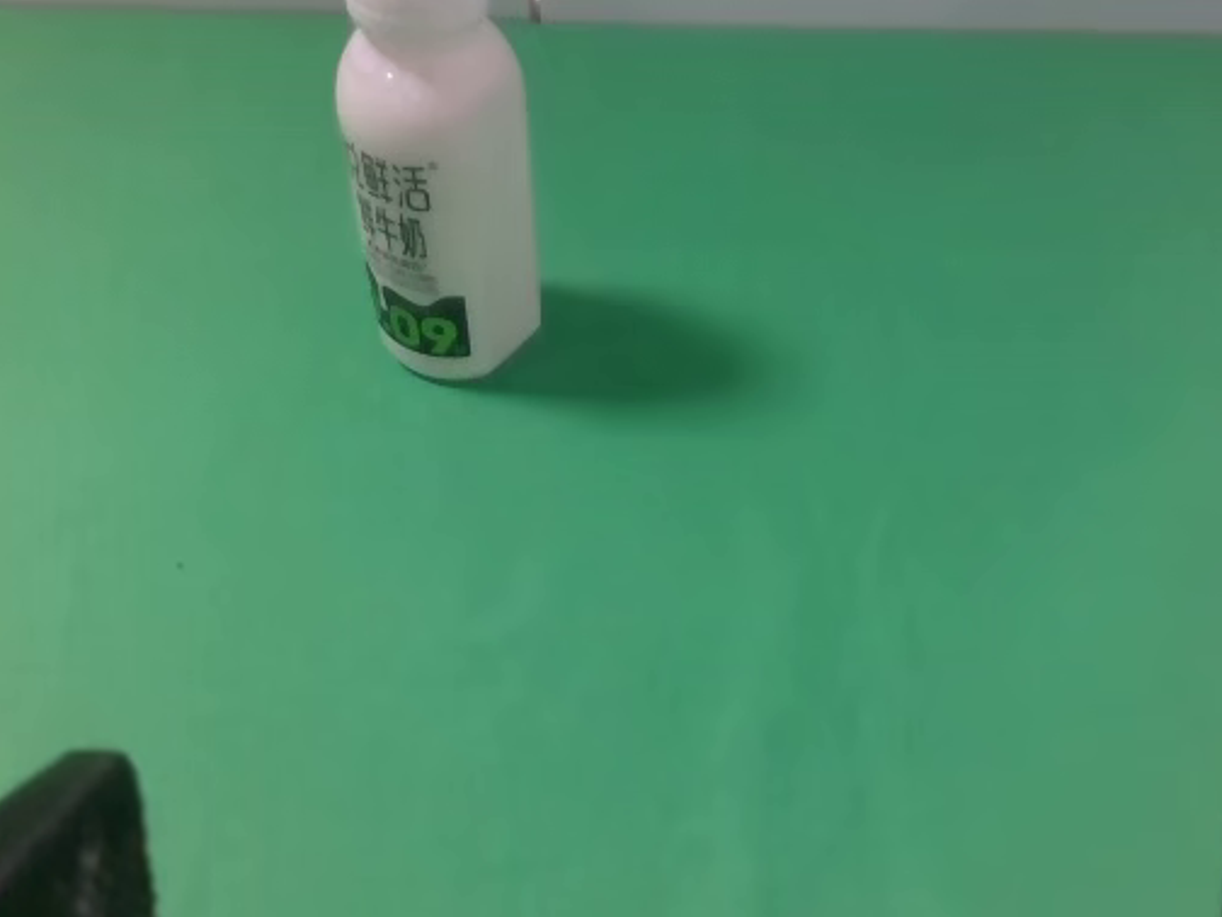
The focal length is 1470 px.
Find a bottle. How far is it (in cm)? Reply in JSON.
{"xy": [432, 158], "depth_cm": 43.5}
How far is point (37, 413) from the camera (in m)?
0.500
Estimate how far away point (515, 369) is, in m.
0.511
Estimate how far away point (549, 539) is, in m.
0.460
